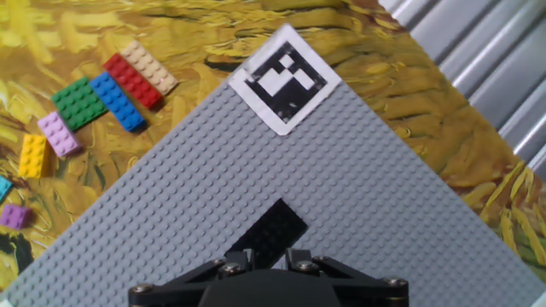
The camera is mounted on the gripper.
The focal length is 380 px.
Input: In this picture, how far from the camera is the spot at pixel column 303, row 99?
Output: Its depth is about 323 millimeters.
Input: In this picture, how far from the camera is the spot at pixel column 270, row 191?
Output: Its depth is about 316 millimeters.
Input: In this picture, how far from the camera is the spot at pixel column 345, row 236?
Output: Its depth is about 319 millimeters.
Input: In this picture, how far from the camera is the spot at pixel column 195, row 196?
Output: Its depth is about 310 millimeters.
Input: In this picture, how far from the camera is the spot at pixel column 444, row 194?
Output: Its depth is about 330 millimeters.
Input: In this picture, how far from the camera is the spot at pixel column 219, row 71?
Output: Its depth is about 321 millimeters.
